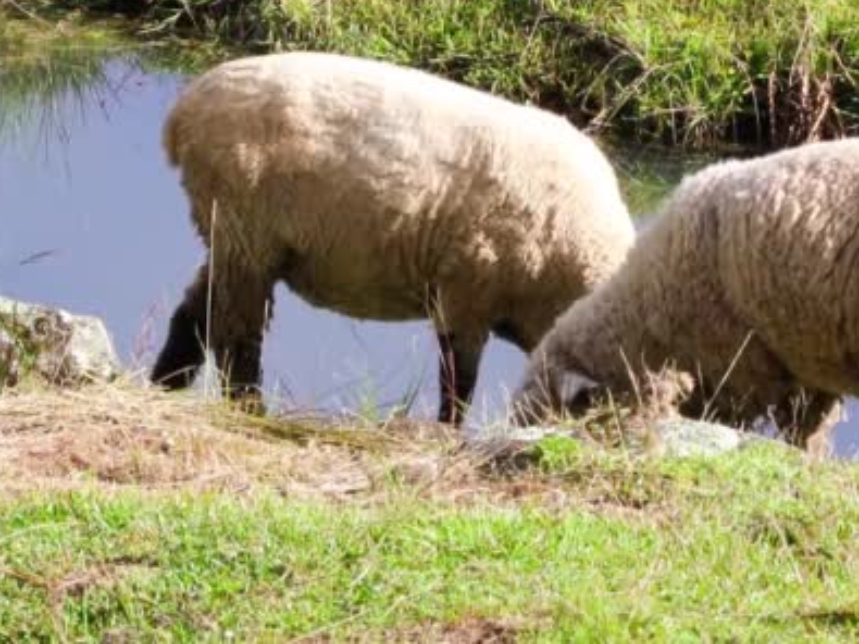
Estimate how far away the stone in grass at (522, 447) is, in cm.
1310.2
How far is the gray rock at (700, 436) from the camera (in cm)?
1366.4
